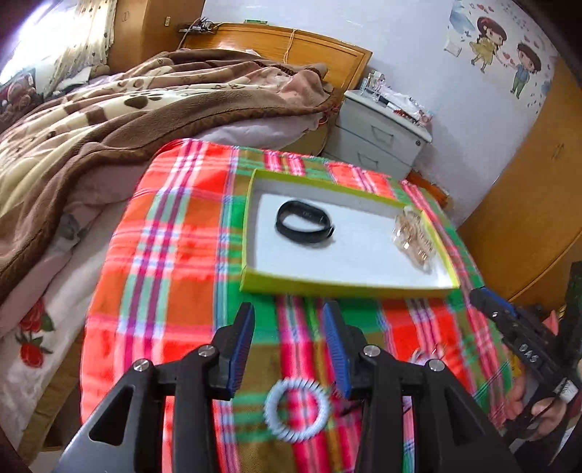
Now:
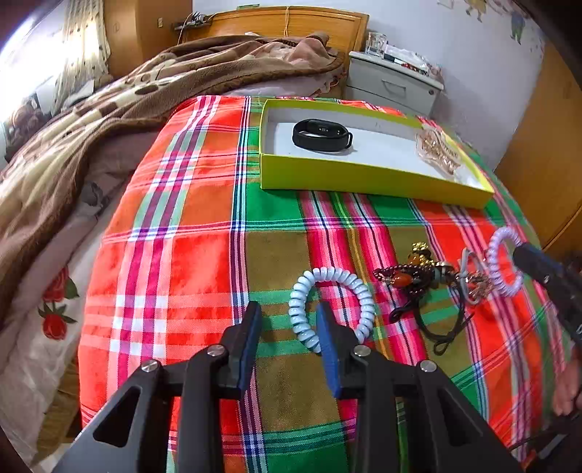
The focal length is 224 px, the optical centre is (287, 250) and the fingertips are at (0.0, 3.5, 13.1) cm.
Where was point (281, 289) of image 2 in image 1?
[255, 392]
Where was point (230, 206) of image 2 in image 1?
[212, 309]
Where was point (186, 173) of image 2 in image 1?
[168, 256]
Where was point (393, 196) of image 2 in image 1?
[362, 298]
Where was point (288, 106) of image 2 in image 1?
[275, 178]
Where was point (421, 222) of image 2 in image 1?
[382, 326]
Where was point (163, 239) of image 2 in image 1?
[152, 339]
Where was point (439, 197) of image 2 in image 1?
[405, 297]
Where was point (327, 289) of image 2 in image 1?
[294, 395]
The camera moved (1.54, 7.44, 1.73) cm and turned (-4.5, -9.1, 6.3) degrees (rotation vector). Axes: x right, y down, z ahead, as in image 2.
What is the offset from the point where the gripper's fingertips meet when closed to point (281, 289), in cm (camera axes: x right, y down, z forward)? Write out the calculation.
Same point in image 1: (255, 392)
Lens distortion: too large to triangulate
Depth by eye ~ 13.4 cm
Right of the camera = (x - centre x) * depth / focal length = (281 - 287) * 13.4 / 224 = -0.4 cm
Down from the camera = (y - centre y) * depth / focal length = (289 - 250) * 13.4 / 224 = 2.3 cm
From the fingertips = (right, down, depth) - fingertips = (-0.4, 2.3, 13.4) - (0.0, 3.5, 13.1) = (-0.4, -1.2, 0.3) cm
Is that point where the fingertips would close? maybe
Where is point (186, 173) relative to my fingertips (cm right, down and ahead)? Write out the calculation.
Same point in image 1: (168, 256)
Lens distortion: too large to triangulate
Depth by eye ~ 18.9 cm
Right of the camera ~ -9.6 cm
Down from the camera ~ -7.3 cm
From the fingertips = (right, down, depth) - fingertips = (-9.6, -7.3, 18.9) - (0.0, 3.5, 13.1) = (-9.6, -10.8, 5.8) cm
Is that point where the fingertips would close? no
